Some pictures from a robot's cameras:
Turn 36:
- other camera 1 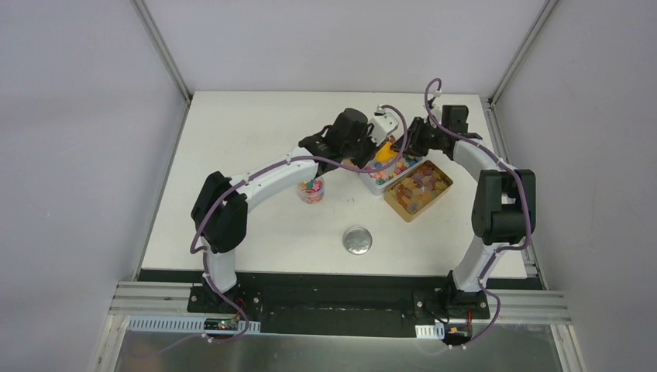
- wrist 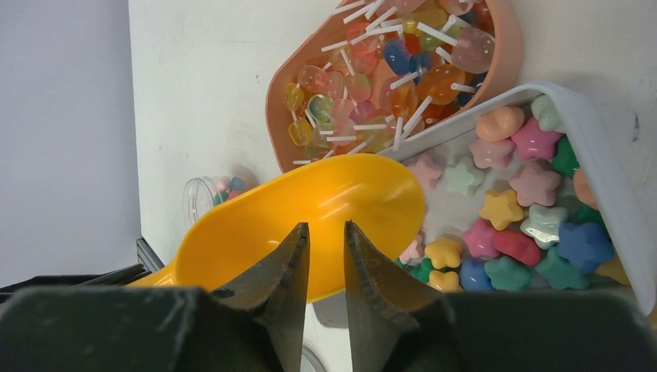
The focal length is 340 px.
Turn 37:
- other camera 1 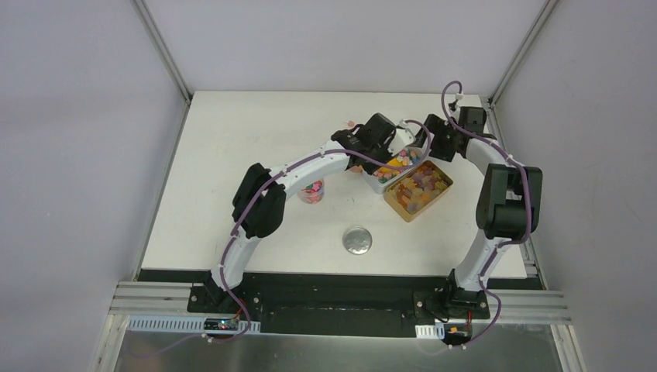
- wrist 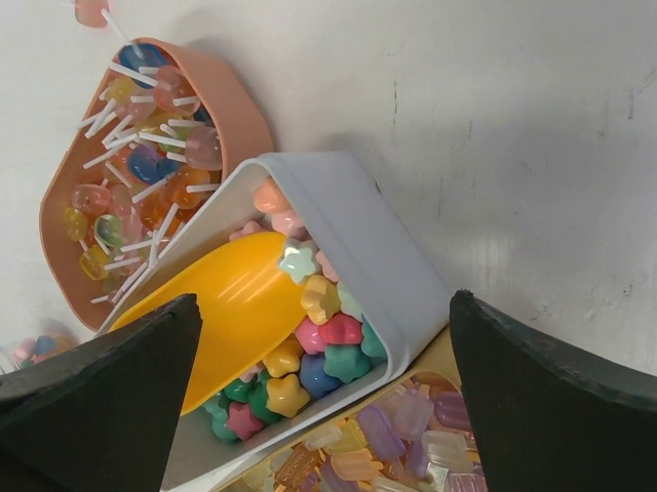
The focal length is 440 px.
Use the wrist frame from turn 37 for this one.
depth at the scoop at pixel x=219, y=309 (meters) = 0.204
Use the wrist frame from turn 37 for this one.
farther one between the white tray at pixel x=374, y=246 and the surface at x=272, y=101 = surface at x=272, y=101
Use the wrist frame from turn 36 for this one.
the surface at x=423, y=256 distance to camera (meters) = 0.232
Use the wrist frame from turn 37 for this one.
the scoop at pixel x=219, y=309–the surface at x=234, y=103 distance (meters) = 0.097
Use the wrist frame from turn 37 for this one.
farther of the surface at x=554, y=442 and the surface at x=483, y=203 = surface at x=483, y=203
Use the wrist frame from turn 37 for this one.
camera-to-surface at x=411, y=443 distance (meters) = 0.204
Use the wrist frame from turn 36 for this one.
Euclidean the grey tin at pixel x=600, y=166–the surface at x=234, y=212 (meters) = 0.153
